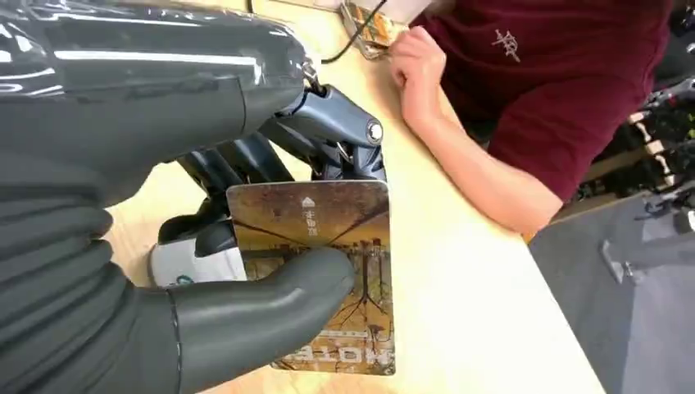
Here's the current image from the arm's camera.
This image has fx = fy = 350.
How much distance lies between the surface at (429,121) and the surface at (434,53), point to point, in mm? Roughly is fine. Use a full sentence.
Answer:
Going straight from the surface at (429,121) to the surface at (434,53) covers 65 mm.
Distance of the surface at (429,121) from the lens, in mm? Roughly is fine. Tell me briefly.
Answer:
The surface at (429,121) sits 349 mm from the camera.
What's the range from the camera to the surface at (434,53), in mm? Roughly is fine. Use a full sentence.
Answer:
Along the camera's viewing axis, the surface at (434,53) is 342 mm out.
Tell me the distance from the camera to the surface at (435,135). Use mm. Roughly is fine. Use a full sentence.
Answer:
Seen from the camera, the surface at (435,135) lies at a depth of 352 mm.
